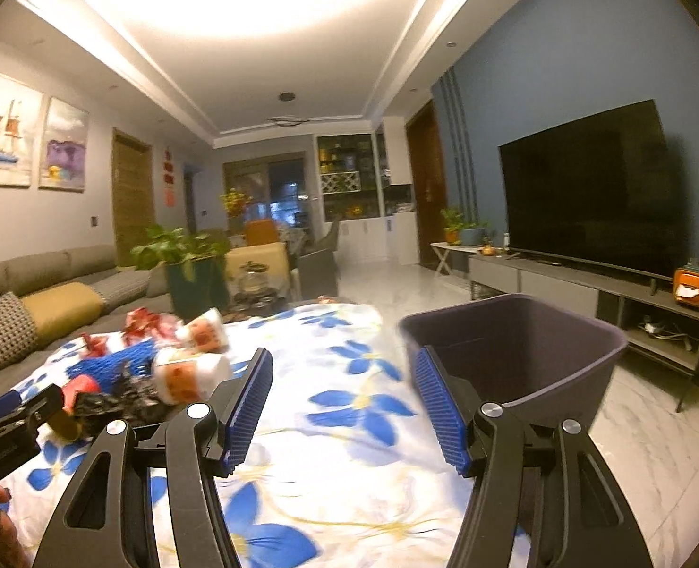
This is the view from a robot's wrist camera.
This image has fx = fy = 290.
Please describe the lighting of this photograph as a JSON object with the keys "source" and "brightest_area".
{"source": "artificial indoor lighting", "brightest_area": "ceiling"}

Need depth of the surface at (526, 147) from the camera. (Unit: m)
The surface at (526, 147) is at a depth of 1.61m.

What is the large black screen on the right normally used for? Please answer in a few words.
Watching television programmes and videos.

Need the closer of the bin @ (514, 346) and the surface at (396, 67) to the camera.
In the depth comparison of the bin @ (514, 346) and the surface at (396, 67), the closer one is the bin @ (514, 346).

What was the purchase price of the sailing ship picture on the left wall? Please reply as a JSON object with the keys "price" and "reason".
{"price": null, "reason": "The price cannot be determined from the photograph."}

